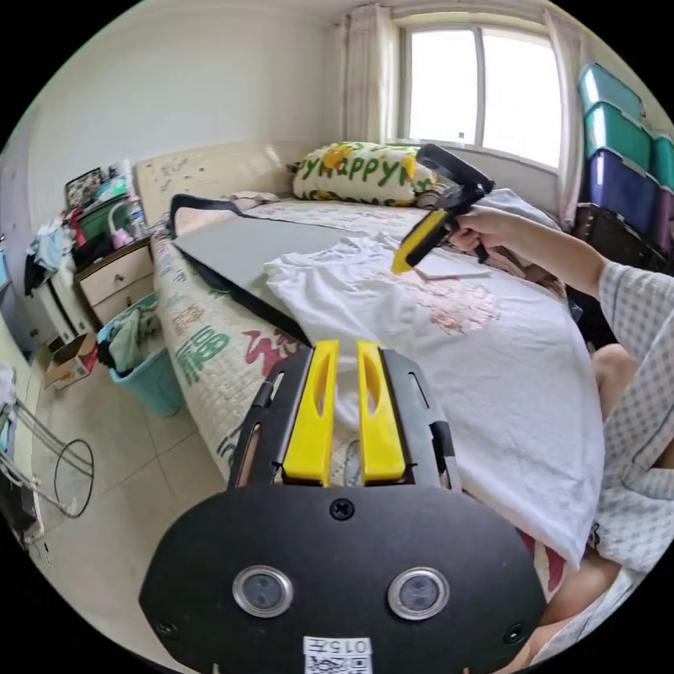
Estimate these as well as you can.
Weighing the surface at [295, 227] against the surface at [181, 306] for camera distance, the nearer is the surface at [181, 306].
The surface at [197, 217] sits 1.05 meters from the camera.
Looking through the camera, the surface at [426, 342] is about 0.27 meters away.
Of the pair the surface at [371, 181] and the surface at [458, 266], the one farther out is the surface at [371, 181].
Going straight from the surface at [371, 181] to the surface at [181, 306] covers 1.43 meters.
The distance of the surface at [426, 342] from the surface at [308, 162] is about 1.81 meters.
